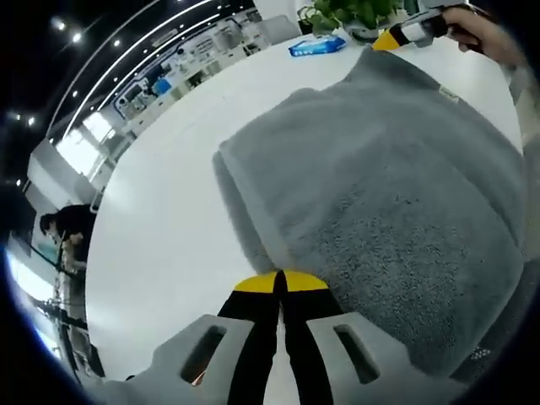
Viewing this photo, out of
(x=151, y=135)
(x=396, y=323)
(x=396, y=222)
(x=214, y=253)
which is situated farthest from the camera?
(x=151, y=135)

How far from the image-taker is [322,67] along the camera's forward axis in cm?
31.8

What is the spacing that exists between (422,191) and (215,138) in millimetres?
299

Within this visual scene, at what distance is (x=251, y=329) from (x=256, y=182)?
5.51 inches

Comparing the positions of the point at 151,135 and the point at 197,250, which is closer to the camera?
the point at 197,250

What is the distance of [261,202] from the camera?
162 mm

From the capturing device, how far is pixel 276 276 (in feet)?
0.32

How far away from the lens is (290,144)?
19.1 cm

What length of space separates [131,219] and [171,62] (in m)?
5.95

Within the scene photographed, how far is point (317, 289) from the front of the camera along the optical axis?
0.267 feet

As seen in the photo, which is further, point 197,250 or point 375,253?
point 197,250

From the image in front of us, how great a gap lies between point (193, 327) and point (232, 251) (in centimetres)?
10.5

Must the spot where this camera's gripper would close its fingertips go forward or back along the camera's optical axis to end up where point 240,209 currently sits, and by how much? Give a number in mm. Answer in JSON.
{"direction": "forward", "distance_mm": 46}

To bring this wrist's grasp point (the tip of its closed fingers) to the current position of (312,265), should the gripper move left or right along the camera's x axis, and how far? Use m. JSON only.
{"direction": "right", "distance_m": 0.028}

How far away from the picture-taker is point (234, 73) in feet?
1.87

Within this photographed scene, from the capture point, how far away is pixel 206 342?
0.149ft

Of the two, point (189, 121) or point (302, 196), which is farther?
point (189, 121)

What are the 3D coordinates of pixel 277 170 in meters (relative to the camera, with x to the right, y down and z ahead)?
(0.000, -0.025, 0.176)

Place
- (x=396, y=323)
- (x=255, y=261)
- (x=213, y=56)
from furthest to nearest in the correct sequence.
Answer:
(x=213, y=56) → (x=255, y=261) → (x=396, y=323)

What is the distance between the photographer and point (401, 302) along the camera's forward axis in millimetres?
81

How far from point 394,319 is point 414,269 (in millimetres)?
37

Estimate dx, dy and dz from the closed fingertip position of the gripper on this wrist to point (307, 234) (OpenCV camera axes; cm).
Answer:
(2.6, -2.2, 0.7)

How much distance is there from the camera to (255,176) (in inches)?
7.18

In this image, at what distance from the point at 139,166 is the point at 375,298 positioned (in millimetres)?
600

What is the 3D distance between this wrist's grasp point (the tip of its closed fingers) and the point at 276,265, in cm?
0.5

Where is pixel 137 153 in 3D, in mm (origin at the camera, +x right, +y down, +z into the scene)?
(-540, -166, 526)

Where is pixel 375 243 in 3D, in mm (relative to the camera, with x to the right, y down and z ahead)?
(69, 33, 109)
